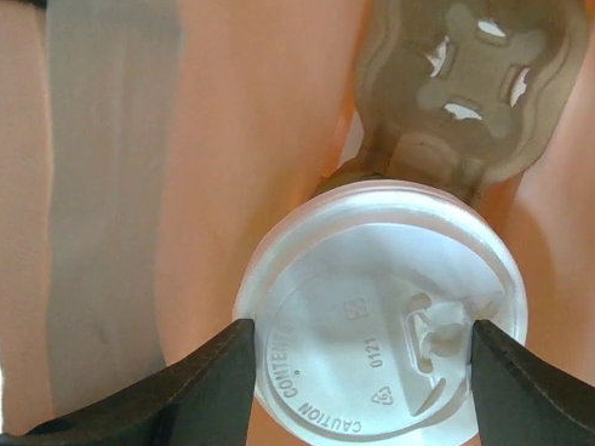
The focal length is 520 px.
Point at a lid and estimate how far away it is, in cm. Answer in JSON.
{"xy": [378, 272], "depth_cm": 14.0}
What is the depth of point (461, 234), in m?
0.138
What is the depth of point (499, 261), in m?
0.141
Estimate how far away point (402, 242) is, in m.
0.138
